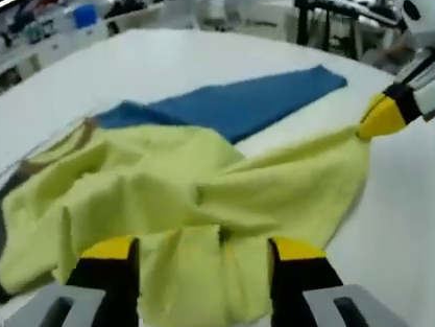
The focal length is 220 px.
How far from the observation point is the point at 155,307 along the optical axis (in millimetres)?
122

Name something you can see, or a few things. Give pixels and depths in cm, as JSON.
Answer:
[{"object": "long blue template", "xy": [245, 104], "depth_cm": 29.8}, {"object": "yellow garment", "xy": [172, 204], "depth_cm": 15.6}]

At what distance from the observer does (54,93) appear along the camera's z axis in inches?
15.93

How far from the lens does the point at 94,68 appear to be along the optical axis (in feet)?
1.624

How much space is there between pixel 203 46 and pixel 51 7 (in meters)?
5.863

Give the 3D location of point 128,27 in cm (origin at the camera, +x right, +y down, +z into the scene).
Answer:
(-129.3, -197.0, 260.3)

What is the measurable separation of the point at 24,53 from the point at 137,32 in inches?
69.66

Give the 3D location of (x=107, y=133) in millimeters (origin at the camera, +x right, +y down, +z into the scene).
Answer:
(-135, -36, 249)

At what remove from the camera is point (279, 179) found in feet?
0.545

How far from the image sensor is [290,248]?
0.100m

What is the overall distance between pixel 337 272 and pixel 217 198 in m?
0.113

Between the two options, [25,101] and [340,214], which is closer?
[340,214]

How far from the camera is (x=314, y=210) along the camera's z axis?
17.1cm

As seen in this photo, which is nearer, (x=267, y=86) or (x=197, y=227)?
(x=197, y=227)

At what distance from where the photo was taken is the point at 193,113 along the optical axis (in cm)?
28.7

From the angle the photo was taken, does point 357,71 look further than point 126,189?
Yes

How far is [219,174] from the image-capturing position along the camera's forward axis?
0.582 feet

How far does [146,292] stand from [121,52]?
2.163ft
